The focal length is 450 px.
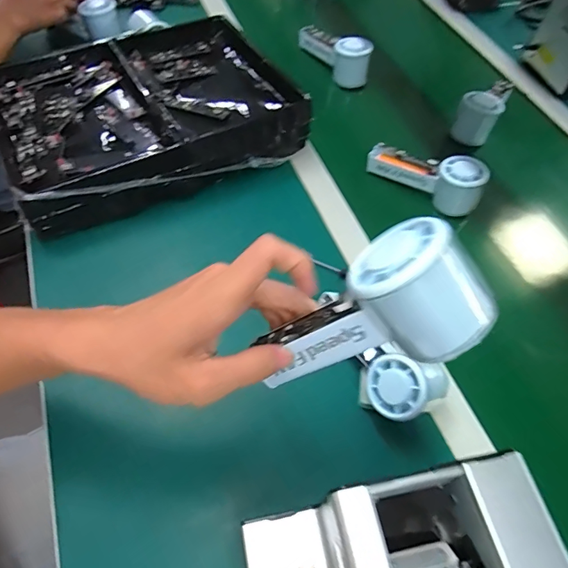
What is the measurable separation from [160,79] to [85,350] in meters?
0.503

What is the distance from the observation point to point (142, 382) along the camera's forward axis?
0.254 meters

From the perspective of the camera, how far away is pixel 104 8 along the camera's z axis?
725mm

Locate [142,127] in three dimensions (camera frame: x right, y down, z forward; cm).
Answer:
(-18.7, -20.7, 58.7)

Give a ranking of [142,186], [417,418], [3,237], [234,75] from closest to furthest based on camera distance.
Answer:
1. [417,418]
2. [142,186]
3. [234,75]
4. [3,237]

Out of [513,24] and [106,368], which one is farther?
[513,24]

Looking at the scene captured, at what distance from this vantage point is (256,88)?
659 mm

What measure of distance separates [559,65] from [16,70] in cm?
83.7

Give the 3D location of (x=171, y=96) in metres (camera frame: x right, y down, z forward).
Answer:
(-0.159, -0.265, 0.628)

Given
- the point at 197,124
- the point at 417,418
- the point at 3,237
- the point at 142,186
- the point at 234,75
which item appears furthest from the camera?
the point at 3,237

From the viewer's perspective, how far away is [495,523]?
0.261 m

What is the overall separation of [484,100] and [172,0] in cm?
62.0

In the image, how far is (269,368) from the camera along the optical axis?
0.879 ft

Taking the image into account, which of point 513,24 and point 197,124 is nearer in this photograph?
point 197,124

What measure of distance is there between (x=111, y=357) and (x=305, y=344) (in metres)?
0.114

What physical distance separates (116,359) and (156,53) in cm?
59.0

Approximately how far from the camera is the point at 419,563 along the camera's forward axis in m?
0.275

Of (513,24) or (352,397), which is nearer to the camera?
(352,397)

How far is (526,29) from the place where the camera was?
36.12 inches

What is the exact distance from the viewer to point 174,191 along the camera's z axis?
56.2 centimetres

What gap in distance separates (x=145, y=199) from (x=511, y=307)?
3.025 feet

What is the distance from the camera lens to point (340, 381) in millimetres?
458

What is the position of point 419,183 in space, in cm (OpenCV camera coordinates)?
(18.4, -13.6, 60.5)
